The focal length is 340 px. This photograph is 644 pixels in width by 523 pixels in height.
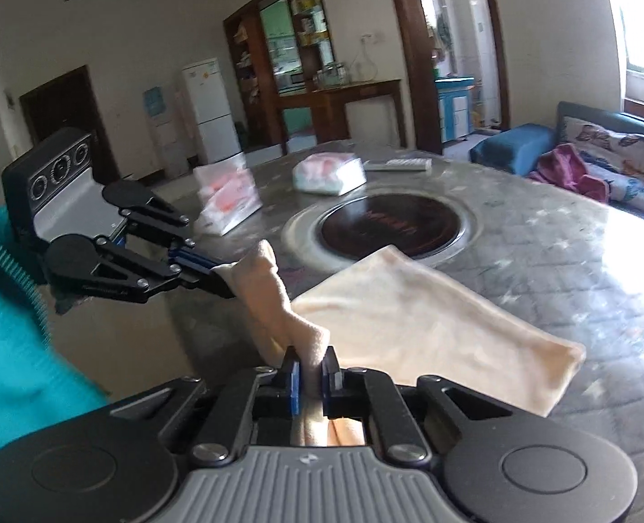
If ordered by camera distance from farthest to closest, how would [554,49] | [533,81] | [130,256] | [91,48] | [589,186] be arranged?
[91,48] > [533,81] > [554,49] > [589,186] > [130,256]

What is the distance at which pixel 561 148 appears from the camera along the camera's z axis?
1254 millimetres

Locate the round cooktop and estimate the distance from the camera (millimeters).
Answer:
(392,227), 519 millimeters

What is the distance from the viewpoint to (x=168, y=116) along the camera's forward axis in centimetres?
386.1

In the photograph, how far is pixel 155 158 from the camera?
405.9 centimetres

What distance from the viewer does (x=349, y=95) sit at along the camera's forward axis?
218.6 cm

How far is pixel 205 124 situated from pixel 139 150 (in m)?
1.042

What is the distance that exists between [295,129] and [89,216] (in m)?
4.104

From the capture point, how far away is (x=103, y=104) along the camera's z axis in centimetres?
340.5

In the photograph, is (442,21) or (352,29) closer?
(352,29)

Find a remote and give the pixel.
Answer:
[397, 166]

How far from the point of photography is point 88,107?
131.03 inches

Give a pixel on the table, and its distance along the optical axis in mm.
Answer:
(557,268), 353 mm

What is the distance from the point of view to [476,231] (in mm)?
458

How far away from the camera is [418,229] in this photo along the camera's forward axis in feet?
1.634

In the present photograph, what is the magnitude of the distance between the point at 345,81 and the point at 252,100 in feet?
7.043

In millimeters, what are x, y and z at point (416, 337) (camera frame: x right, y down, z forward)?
(91, 71, 307)

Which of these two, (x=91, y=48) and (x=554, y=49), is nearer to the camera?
(x=554, y=49)

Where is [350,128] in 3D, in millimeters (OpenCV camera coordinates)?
(265, -1196, 2844)

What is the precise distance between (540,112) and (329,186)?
1774 mm
